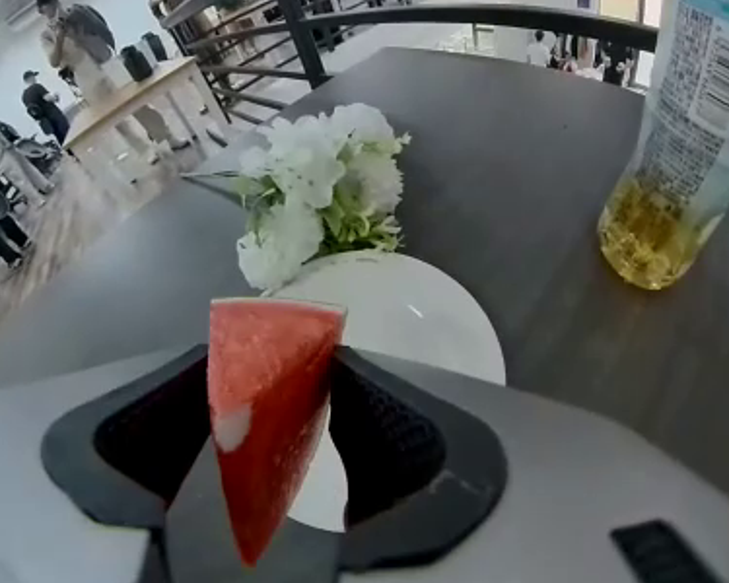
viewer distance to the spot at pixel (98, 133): 81.0cm
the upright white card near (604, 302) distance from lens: not in frame
